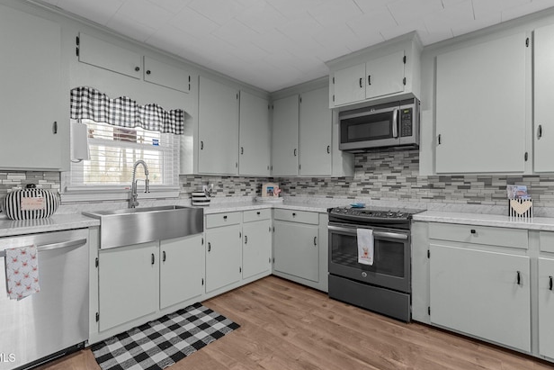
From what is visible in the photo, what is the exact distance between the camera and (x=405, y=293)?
2471mm

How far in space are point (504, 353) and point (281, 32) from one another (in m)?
2.97

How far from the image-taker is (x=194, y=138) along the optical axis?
309 cm

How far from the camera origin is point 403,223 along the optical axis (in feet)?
8.08

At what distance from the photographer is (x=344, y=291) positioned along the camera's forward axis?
2.82m

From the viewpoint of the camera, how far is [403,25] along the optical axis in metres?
2.36

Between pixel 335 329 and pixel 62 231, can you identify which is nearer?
pixel 62 231

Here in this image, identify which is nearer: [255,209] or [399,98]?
[399,98]

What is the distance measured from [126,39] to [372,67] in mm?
2262

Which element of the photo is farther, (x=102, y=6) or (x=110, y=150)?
(x=110, y=150)

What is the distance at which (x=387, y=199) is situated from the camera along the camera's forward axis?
10.6 ft

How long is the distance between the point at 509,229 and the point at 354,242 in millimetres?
1170

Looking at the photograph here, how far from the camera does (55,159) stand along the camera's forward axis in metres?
2.12

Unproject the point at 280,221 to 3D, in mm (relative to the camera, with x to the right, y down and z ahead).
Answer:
(36, 442, 3443)

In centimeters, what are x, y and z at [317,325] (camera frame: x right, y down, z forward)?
(34, 117, 239)

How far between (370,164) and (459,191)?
95 centimetres

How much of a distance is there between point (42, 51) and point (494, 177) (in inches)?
148

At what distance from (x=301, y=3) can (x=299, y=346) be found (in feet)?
8.13

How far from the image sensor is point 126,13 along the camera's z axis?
2.16 meters

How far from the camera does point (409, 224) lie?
2451 mm

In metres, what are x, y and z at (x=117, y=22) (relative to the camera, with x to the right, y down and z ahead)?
(-1.28, -1.30, 2.26)

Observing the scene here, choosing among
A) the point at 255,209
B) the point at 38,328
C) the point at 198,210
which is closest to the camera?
the point at 38,328

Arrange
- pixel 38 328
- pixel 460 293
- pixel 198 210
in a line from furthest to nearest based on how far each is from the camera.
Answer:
1. pixel 198 210
2. pixel 460 293
3. pixel 38 328
